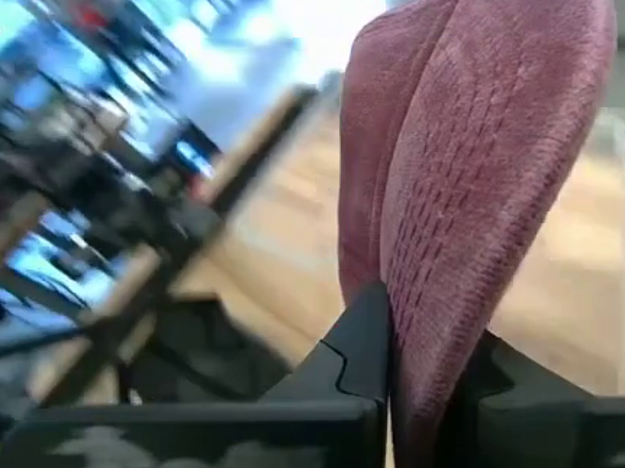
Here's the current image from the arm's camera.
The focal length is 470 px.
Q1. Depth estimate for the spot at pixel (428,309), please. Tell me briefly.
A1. About 7.9 cm.

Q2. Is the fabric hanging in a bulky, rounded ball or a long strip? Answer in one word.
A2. strip

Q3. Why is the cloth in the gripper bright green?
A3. The cloth isn't green; it's a dusty pink or maroon colour.

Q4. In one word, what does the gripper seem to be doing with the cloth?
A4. holding

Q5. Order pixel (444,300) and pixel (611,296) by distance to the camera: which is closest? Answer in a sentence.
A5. Pixel (444,300) is closer to the camera.

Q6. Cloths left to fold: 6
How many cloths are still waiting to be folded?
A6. 6 cloths

